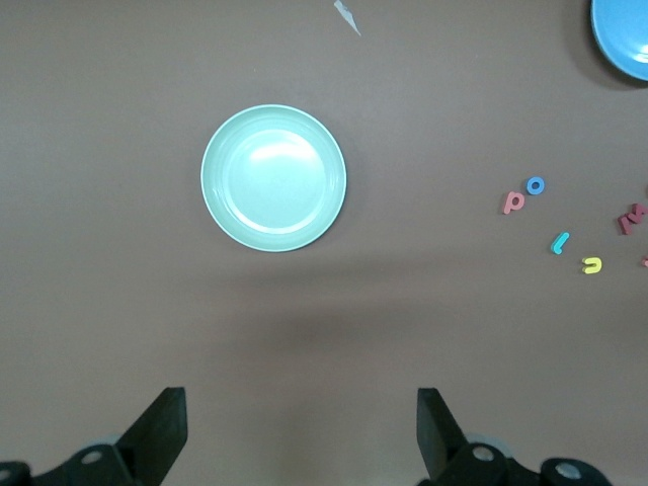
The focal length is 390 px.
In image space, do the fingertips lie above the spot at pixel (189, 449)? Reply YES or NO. YES.
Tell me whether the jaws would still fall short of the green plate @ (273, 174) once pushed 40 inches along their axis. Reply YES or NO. NO
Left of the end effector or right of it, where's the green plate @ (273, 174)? The green plate @ (273, 174) lies to the gripper's left.
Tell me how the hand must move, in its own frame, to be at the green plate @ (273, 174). The fingertips will meet the green plate @ (273, 174) after a gripper-frame move of 2.6 inches to the left, 5.1 inches up and 15.7 inches forward.
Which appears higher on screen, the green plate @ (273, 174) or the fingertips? In the photo, the green plate @ (273, 174) appears higher than the fingertips.
